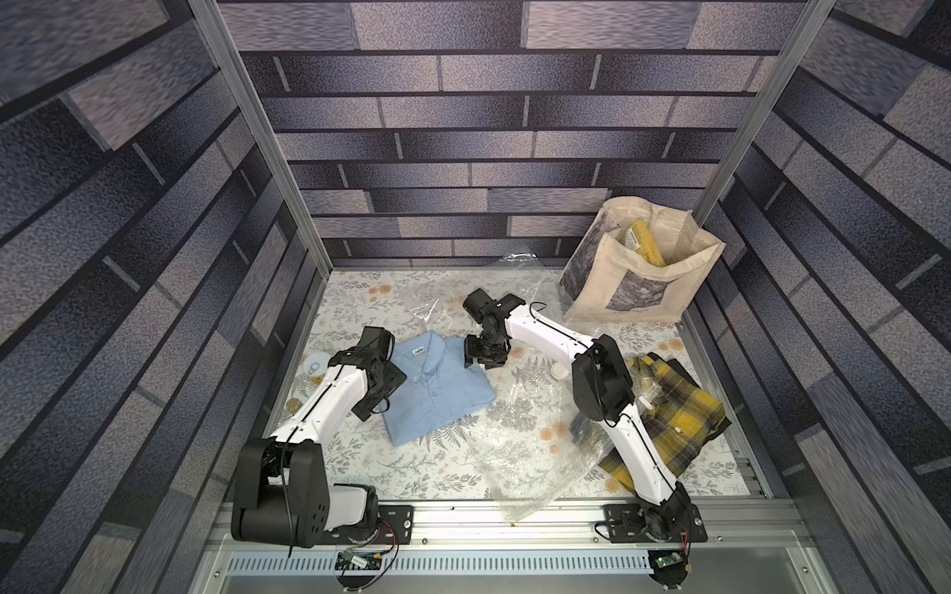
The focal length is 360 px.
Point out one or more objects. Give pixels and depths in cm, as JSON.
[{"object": "beige canvas tote bag", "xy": [626, 259], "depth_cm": 89.1}, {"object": "yellow item in tote", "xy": [637, 238], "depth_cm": 99.1}]
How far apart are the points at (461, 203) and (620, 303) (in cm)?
54.3
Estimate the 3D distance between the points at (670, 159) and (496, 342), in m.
0.69
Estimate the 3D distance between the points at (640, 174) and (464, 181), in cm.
49.8
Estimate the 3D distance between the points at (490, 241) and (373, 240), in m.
0.39
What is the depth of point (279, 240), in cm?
99.2
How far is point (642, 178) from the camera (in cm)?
102.0
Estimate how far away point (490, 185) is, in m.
1.03
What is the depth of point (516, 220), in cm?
112.9
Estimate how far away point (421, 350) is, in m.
0.99
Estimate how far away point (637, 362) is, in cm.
93.2
